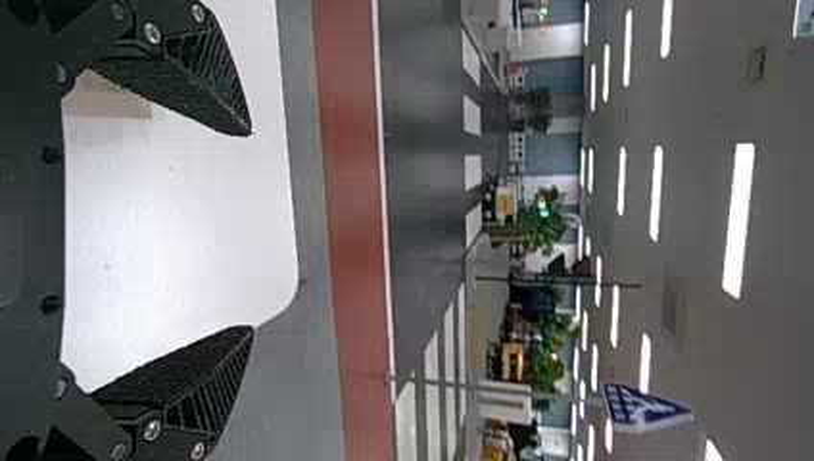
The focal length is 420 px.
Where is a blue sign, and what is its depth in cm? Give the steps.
Position in the image: (642, 413)
Endpoints: (607, 409), (688, 409)
Size in the image = 688 - 607 = 81 px
Physical size ≈ 48.1 cm
Distance = focal length * physical size / size in the image = 420 * 48.1 / 81 = 249.4 cm
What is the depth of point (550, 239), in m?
8.793
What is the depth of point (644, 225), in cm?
629.8
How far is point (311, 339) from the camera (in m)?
2.072
